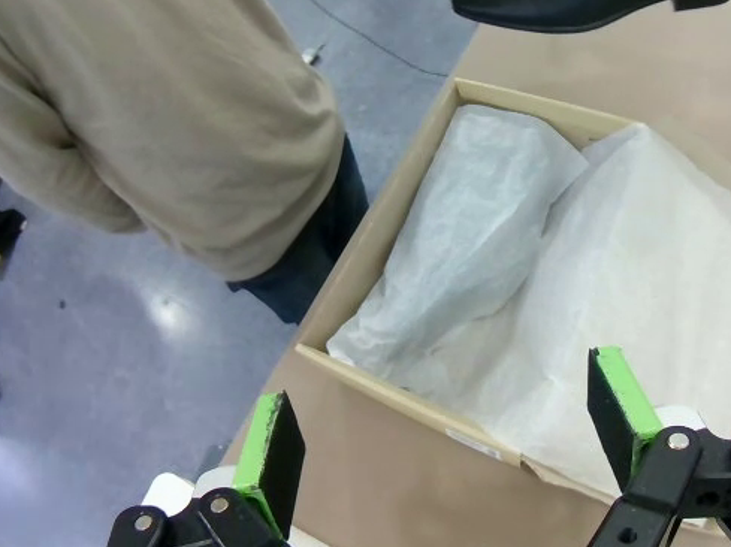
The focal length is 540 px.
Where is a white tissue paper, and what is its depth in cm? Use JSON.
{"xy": [468, 238], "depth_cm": 47.3}
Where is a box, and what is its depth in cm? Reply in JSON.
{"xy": [359, 268], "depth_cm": 51.8}
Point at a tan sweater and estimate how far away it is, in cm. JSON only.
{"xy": [106, 51], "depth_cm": 44.3}
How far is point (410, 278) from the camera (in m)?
0.478
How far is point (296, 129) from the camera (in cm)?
68.6
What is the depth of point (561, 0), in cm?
43.3
